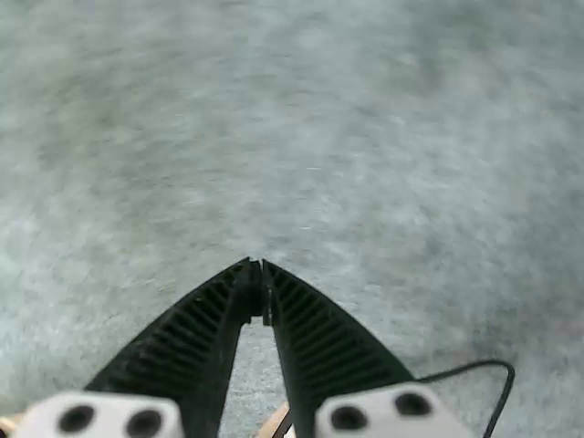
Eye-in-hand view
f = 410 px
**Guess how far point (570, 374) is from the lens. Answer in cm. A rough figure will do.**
25 centimeters.

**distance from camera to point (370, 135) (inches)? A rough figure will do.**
8 inches.

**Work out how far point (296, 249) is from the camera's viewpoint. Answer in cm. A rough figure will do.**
22 centimeters.

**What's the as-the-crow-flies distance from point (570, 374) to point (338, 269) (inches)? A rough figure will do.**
6 inches.

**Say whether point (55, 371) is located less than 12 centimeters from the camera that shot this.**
No.

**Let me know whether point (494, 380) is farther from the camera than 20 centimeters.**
Yes.

